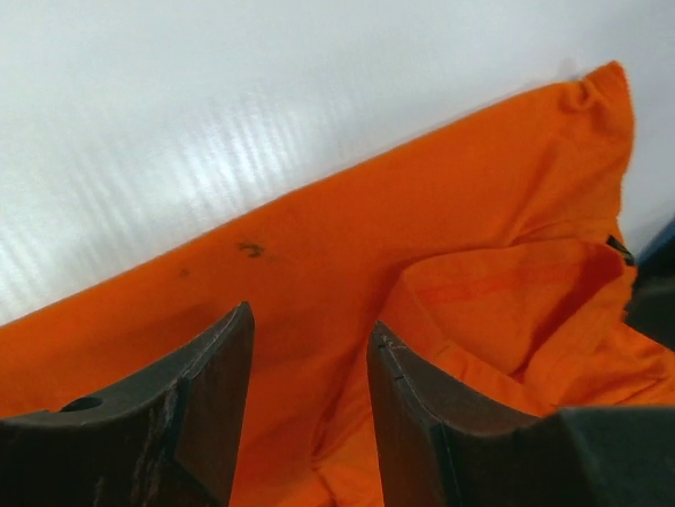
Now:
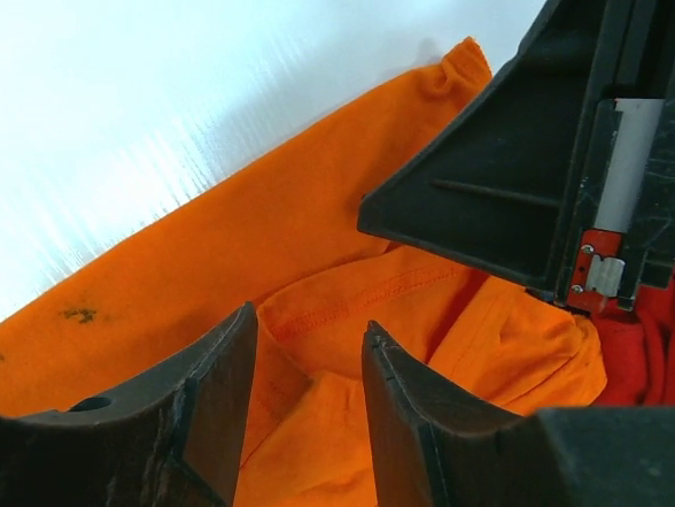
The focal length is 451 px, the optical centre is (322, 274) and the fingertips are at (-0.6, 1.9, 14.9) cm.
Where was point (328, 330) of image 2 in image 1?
[451, 308]
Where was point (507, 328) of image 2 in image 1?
[603, 340]
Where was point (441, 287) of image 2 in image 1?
[554, 289]
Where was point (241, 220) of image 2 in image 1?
[392, 192]
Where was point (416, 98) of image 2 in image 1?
[555, 109]
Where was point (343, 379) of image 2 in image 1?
[465, 354]
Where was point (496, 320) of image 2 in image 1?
[601, 328]
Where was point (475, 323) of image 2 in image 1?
[583, 327]
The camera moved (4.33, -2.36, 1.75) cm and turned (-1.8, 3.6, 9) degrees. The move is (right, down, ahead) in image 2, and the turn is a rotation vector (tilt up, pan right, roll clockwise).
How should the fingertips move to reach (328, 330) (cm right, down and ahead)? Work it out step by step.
In image 1: (451, 308)
Lens distortion: small
Corrected for the turn = (451, 308) rotated by (1.8, -3.6, -9) degrees = (423, 275)
Shift in x = 423 - 328 = 95 px
Pixels from centre = 423 - 322 = 101 px
Depth = (focal length * move right - pixels from centre * move ahead) / shift = (451 * 4.33 - 101 * 1.75) / 95 = (1952.83 - 176.75) / 95 = 1776.08 / 95 = 18.7 cm
Right of the camera = (x - centre x) * depth / focal length = (328 - 322) * 18.7 / 451 = 0.2 cm
Down from the camera = (y - centre y) * depth / focal length = (330 - 274) * 18.7 / 451 = 2.3 cm
Offset = (right, down, depth) - fingertips = (0.2, 2.3, 18.7) - (-0.6, 1.9, 14.9) = (0.8, 0.4, 3.8) cm
If I closed now, would that point be between the fingertips? no
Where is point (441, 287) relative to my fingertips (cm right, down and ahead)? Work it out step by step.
In image 1: (554, 289)
Lens distortion: small
Corrected for the turn = (554, 289) rotated by (1.8, -3.6, -9) degrees = (518, 241)
Shift in x = 518 - 441 = 77 px
Pixels from centre = 518 - 322 = 196 px
Depth = (focal length * move right - pixels from centre * move ahead) / shift = (451 * 4.33 - 196 * 1.75) / 77 = (1952.83 - 343) / 77 = 1609.83 / 77 = 20.9 cm
Right of the camera = (x - centre x) * depth / focal length = (441 - 322) * 20.9 / 451 = 5.5 cm
Down from the camera = (y - centre y) * depth / focal length = (287 - 274) * 20.9 / 451 = 0.6 cm
Offset = (right, down, depth) - fingertips = (5.5, 0.6, 20.9) - (-0.6, 1.9, 14.9) = (6.1, -1.3, 6.0) cm
If I closed now, would that point be between the fingertips? no
